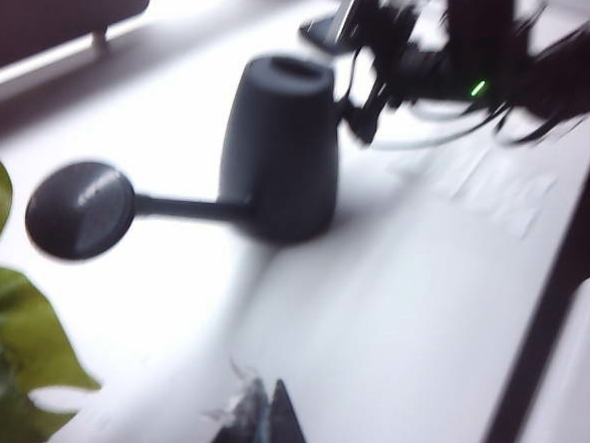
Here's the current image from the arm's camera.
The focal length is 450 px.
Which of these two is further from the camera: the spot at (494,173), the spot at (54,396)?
The spot at (494,173)

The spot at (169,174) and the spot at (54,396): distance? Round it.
0.26m

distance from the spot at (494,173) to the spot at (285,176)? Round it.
0.33m

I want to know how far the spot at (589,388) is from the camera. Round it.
0.42m

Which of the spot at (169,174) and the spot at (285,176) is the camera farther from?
The spot at (169,174)

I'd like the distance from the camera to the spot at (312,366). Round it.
0.41m

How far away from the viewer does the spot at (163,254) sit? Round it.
0.47m

